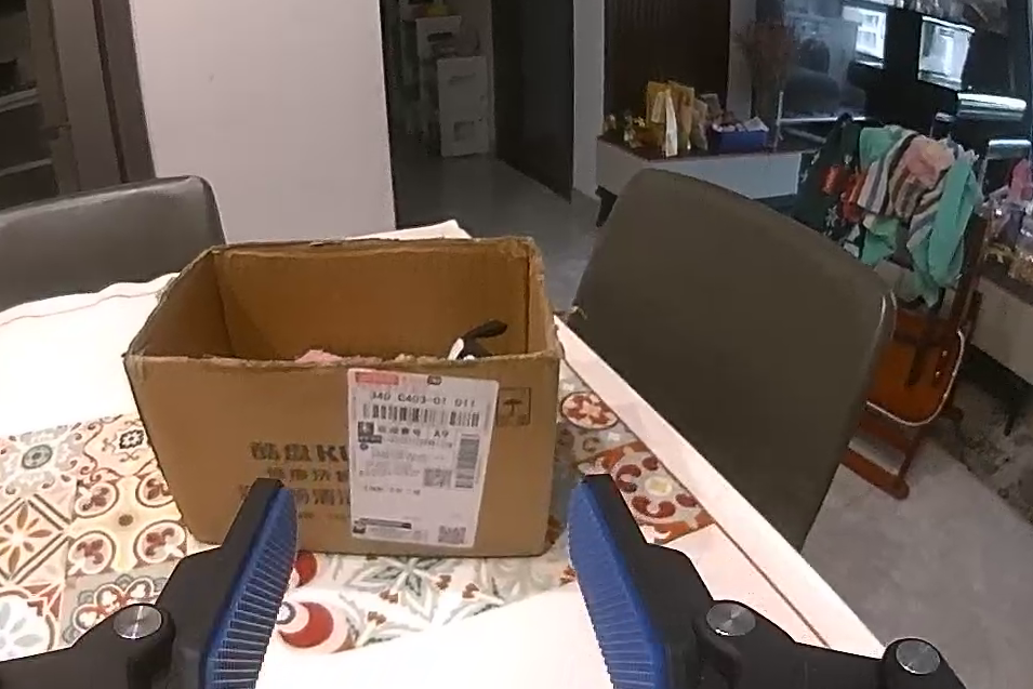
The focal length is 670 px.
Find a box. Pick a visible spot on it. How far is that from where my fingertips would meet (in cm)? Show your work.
Where the fingertips would meet: pixel (435, 500), depth ≈ 12.9 cm
Box: pixel (418, 477), depth ≈ 35.5 cm
Forward = object depth − fingertip depth = 35.5 − 12.9 = 22.6 cm
Right of the fingertips ≈ -0.8 cm
Down from the fingertips ≈ 5.0 cm
Straight-line distance = √(forward² + right² + down²) = √(22.6² + (-0.8)² + 5.0²) = 23.2 cm
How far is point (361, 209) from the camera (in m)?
1.696
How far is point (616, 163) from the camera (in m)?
2.562
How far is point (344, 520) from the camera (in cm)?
37.8
